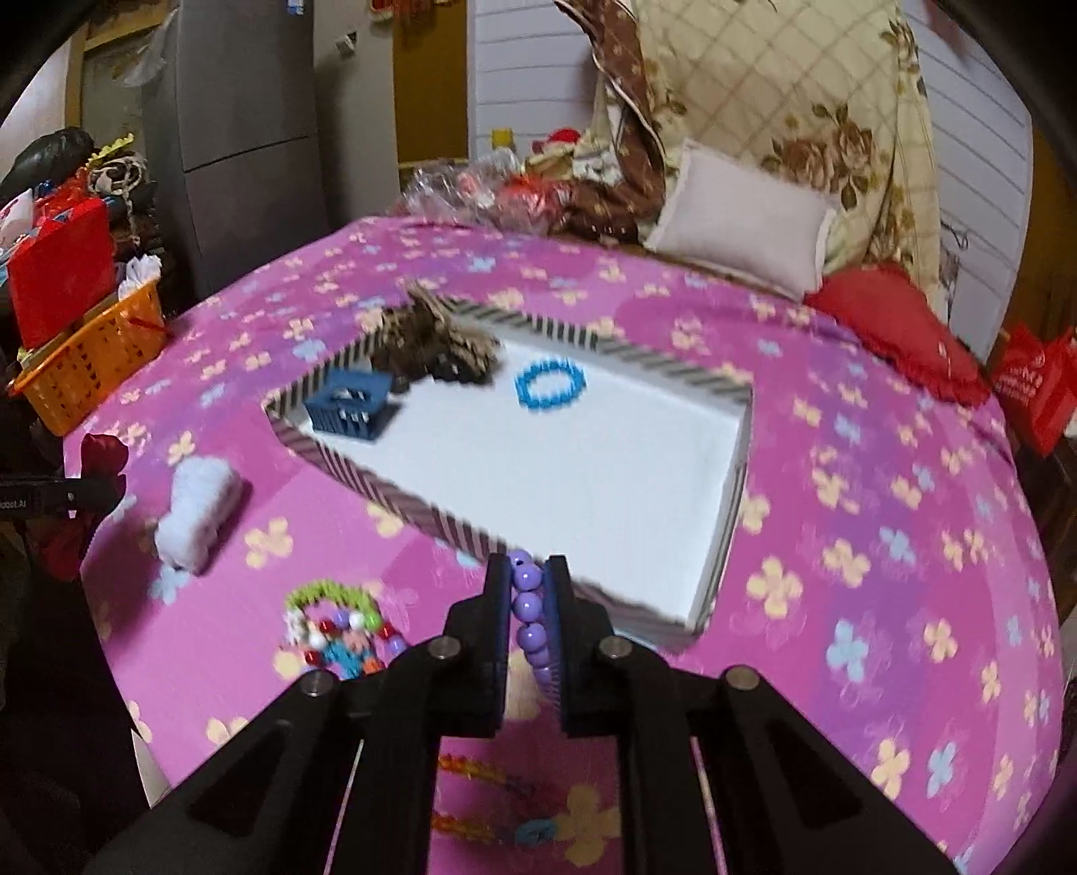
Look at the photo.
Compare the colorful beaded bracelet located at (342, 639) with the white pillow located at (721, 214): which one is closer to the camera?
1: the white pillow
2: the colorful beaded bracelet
2
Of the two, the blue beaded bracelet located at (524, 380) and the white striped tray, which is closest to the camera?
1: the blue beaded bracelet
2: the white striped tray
2
